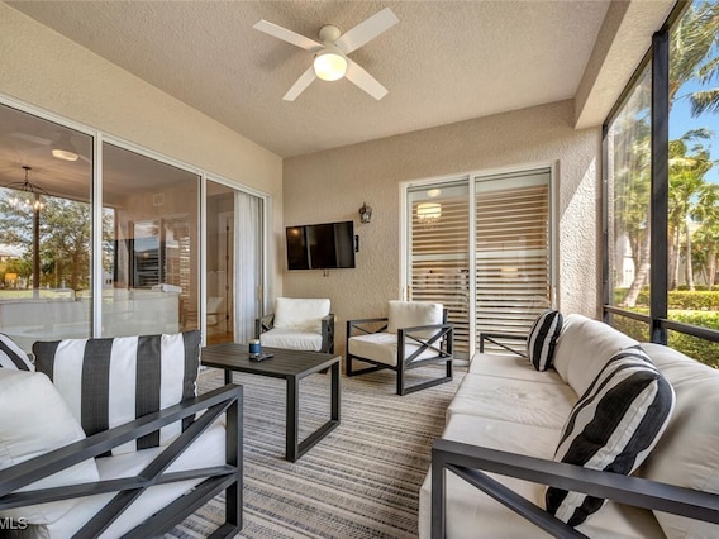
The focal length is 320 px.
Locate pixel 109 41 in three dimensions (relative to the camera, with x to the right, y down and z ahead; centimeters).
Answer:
(-191, -174, 233)

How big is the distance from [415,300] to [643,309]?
7.19 feet

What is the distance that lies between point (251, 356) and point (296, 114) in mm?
2609

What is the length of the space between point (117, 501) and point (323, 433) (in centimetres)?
138

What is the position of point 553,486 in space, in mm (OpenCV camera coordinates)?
(491, 552, 830)

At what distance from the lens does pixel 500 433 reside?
144 centimetres

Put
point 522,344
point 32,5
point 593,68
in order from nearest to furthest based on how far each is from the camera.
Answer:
point 32,5
point 593,68
point 522,344

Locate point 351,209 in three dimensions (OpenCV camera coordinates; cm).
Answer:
(-12, -82, 431)

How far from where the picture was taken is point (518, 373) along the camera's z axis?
7.47 feet

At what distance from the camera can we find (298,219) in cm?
465

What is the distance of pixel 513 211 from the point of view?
369 centimetres

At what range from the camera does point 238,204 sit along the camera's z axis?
13.5 ft

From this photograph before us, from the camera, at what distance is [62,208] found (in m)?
2.40

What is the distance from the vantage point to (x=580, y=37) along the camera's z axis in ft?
7.99

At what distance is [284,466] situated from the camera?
1814 millimetres

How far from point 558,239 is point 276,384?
328 cm

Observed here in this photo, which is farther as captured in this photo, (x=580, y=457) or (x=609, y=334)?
(x=609, y=334)

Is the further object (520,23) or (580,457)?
(520,23)

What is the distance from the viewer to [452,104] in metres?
3.35

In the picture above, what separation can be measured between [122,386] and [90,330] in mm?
1905

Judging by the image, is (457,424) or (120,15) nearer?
(457,424)

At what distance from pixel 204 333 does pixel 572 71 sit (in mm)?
4473

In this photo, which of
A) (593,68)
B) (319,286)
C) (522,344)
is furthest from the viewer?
(319,286)
